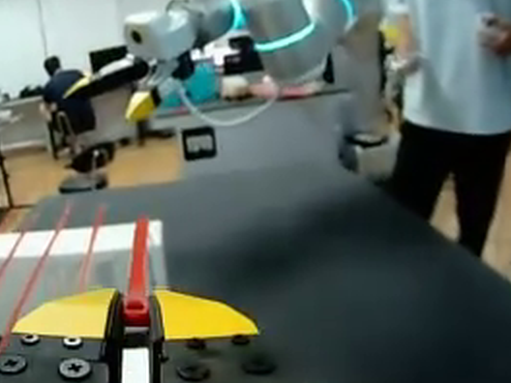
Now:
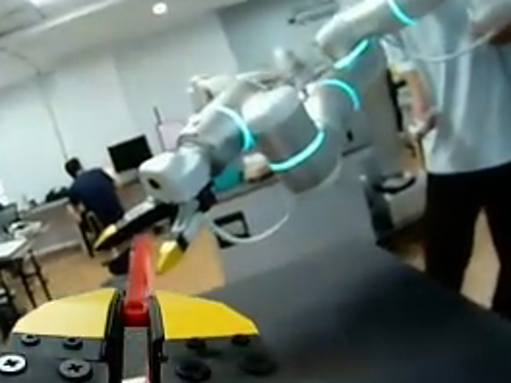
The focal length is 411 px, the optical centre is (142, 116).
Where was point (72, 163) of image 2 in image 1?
[52, 61]
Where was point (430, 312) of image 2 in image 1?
[395, 233]
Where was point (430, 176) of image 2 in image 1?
[405, 133]
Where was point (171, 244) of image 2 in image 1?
[143, 95]
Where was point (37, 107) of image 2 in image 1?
[27, 2]
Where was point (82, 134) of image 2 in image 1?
[66, 35]
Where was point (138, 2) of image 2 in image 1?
out of view
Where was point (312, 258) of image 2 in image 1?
[278, 168]
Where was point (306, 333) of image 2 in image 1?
[264, 230]
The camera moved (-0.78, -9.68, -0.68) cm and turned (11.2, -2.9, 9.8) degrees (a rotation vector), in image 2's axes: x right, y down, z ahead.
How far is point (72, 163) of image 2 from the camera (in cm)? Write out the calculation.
Match in image 1: (52, 61)
Lens distortion: small
With the camera's turn undone = (52, 61) rotated by (-11.2, 2.9, -9.8) degrees = (73, 156)
Parallax in y = 156 - 163 = -7 px, too small to triangulate
Estimated depth ≈ 431.0 cm
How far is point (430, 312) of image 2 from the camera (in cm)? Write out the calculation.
Match in image 1: (395, 233)
Lens distortion: too large to triangulate
Estimated depth ≈ 44.6 cm
